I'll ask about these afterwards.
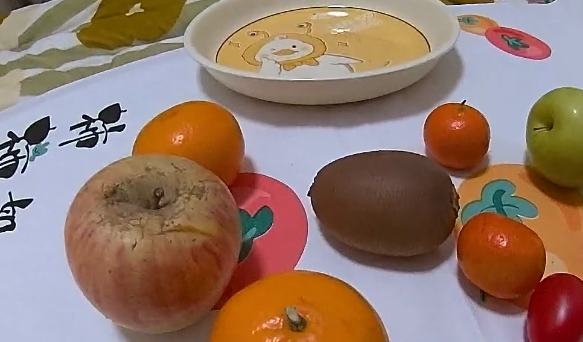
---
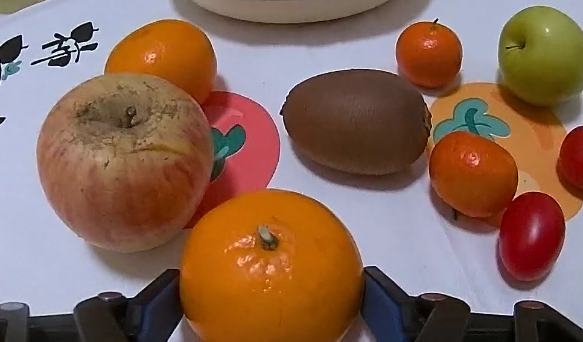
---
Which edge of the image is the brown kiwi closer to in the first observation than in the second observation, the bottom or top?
bottom
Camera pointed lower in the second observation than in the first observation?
yes
